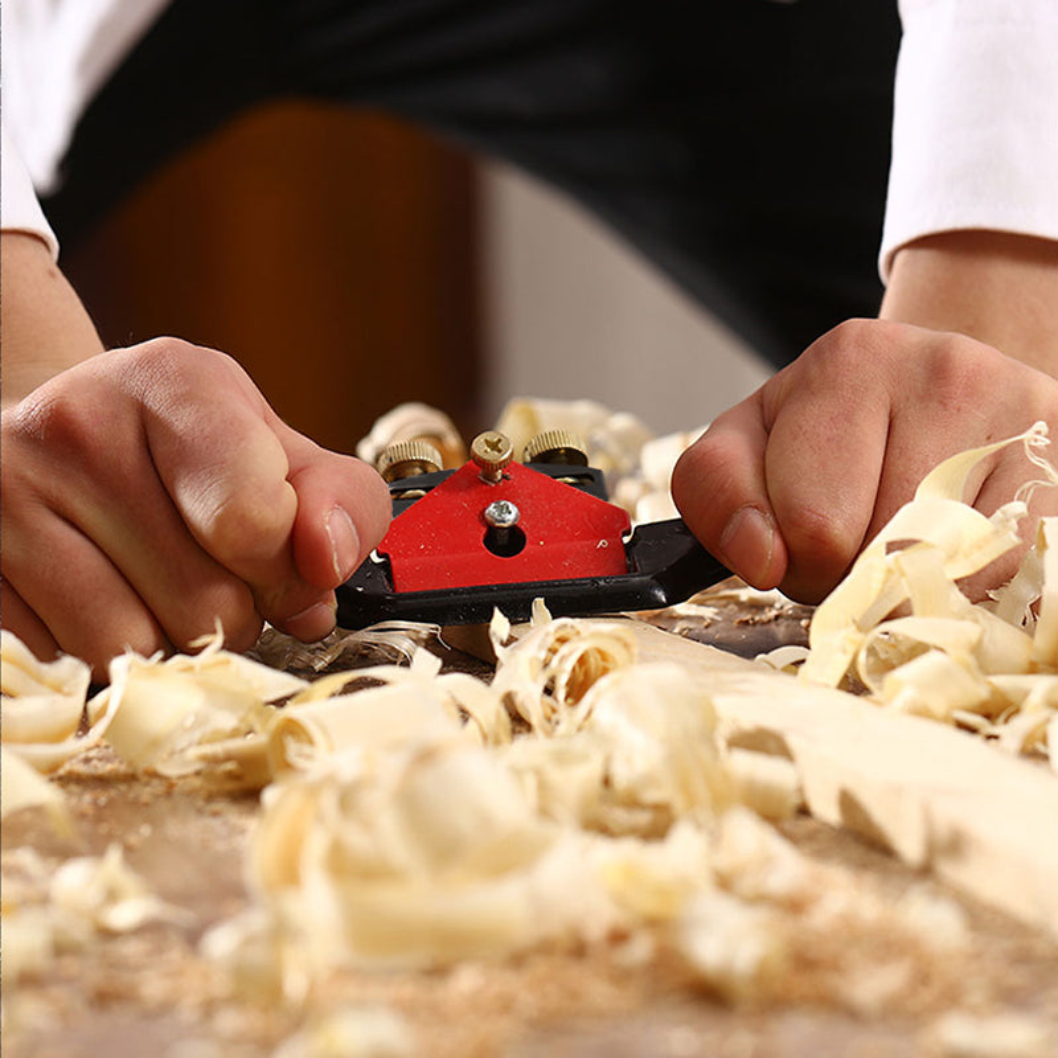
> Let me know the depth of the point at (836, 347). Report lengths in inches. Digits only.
18.6
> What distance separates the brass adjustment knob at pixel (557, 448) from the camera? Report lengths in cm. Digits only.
50.2
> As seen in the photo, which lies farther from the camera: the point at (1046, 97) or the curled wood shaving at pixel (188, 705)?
point at (1046, 97)
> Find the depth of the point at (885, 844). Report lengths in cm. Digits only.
34.3
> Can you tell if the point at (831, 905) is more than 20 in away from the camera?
no
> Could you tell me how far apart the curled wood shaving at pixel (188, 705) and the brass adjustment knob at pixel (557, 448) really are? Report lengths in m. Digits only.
0.149
